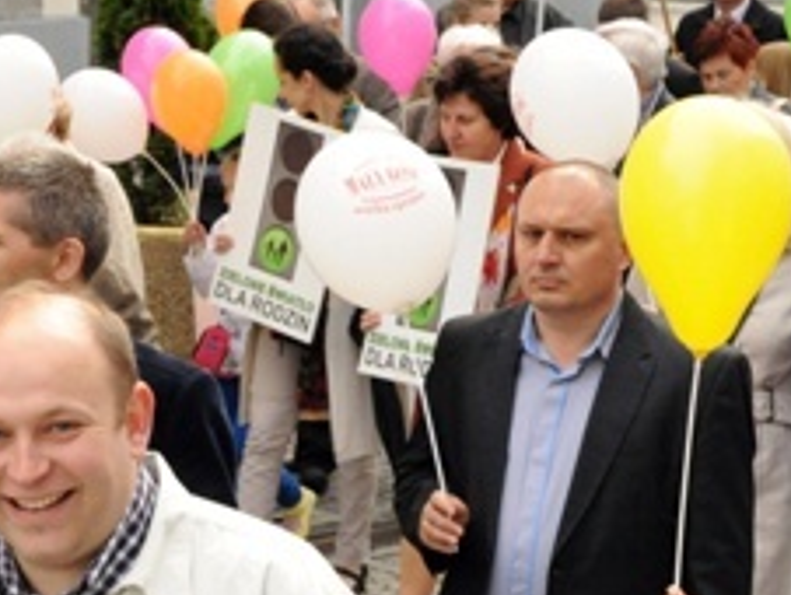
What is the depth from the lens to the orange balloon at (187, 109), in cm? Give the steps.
Edge pixels: (189, 48), (190, 156)
True size across the view ≈ 37.7 cm
Size in the image = √((190 − 189)² + (156 − 48)²) = 108 px
Focal length ≈ 2910 px
Depth = focal length × true size / size in the image = 2910 × 37.7 / 108 = 1015.8 cm
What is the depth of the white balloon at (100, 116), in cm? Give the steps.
Edge pixels: (105, 68), (105, 164)
True size across the view ≈ 32.9 cm
Size in the image = 164 − 68 = 96 px
Depth = focal length × true size / size in the image = 2910 × 32.9 / 96 = 997.3 cm
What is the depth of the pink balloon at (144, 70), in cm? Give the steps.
Edge pixels: (179, 34), (138, 94)
True size across the view ≈ 27.0 cm
Size in the image = √((179 − 138)² + (94 − 34)²) = 73 px
Depth = focal length × true size / size in the image = 2910 × 27.0 / 73 = 1076.3 cm
